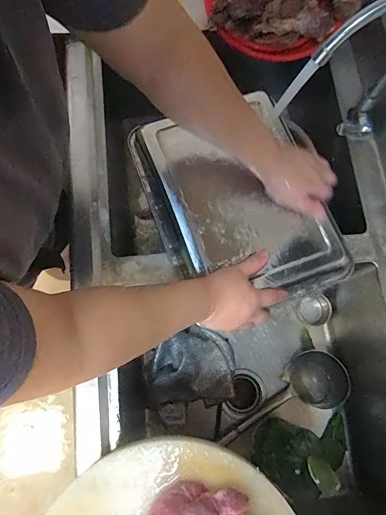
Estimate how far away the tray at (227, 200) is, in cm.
61.7
